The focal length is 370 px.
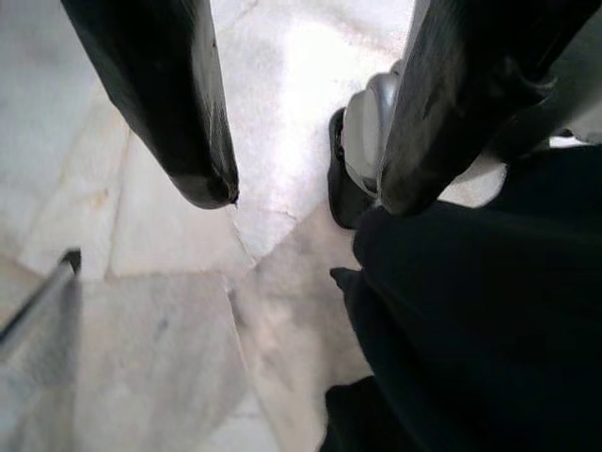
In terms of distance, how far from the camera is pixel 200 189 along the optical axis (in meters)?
0.082

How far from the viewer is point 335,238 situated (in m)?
0.591

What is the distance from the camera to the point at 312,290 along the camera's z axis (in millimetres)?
588

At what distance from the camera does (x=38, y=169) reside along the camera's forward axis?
608mm

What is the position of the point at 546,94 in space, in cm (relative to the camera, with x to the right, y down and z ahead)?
(3.9, -2.2, 6.0)

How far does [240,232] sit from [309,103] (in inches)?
9.22

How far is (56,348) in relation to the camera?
0.585 m

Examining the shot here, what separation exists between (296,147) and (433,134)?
1.799 feet

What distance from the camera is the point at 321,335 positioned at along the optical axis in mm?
584

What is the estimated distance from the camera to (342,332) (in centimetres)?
58.2

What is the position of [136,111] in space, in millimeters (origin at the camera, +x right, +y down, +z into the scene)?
(-27, -19, 62)

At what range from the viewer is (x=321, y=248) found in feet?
1.939

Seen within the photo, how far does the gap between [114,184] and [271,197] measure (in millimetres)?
255

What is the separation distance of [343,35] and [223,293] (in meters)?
0.457

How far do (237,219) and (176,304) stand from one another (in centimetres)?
16.3

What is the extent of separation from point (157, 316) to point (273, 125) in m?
0.353

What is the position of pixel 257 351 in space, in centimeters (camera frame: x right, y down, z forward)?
(-6.9, 18.9, 58.4)

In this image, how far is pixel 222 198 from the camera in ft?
0.302
